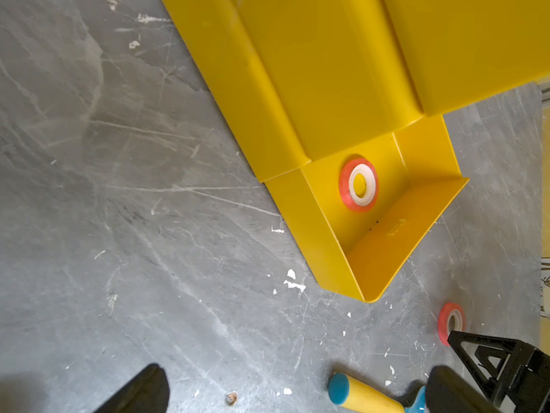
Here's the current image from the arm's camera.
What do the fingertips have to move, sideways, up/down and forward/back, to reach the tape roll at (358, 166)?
6.8 cm right, then 1.0 cm up, then 21.9 cm forward

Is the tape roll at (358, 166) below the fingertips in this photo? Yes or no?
no

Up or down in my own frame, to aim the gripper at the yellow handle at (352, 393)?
down

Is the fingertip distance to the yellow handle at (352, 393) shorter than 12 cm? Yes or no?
no

